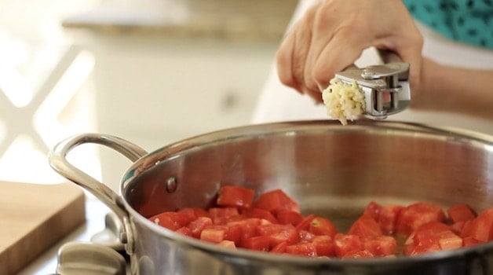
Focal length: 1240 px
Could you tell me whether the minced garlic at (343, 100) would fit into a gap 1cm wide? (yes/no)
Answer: No.
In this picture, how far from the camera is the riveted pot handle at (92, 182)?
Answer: 81.5cm.
